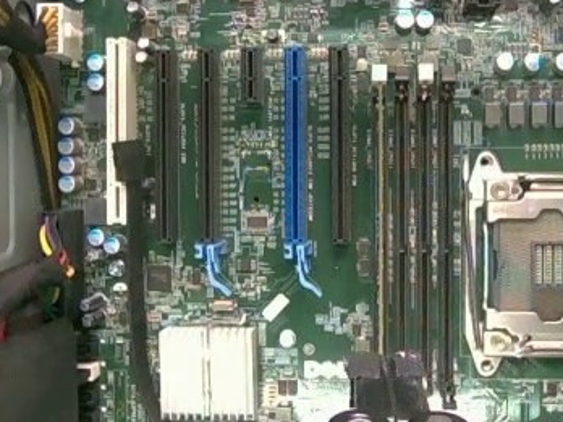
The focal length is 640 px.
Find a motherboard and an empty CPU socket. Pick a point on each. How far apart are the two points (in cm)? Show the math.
Motherboard: at (246, 194), depth ≈ 30.1 cm
Empty CPU socket: at (549, 259), depth ≈ 29.0 cm
Difference in the image plane ≈ 14.3 cm
Depth difference = 30.1 - 29.0 = 1.1 cm
Distance = √(difference in the image plane² + depth difference²) = √(14.3² + 1.1²) = 14.3 cm
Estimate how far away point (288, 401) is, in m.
0.300
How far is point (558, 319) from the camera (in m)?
0.289
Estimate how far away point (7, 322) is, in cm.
24.4
